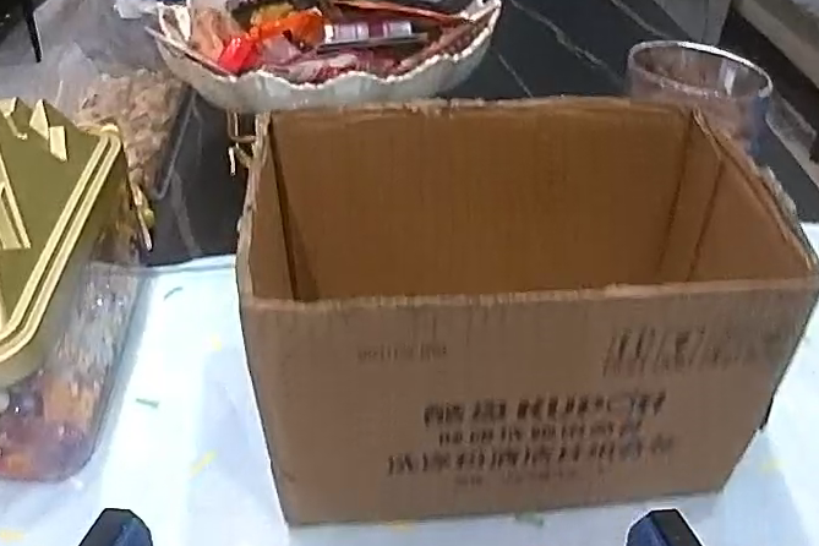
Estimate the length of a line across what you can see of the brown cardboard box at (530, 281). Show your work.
Real size ≈ 20.1 cm
Edges: (517, 103), (547, 507)
Apparent size = √((547 - 517)² + (507 - 103)²) = 405 px
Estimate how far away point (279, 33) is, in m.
0.538
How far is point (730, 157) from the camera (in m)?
0.342
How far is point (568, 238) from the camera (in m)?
0.421
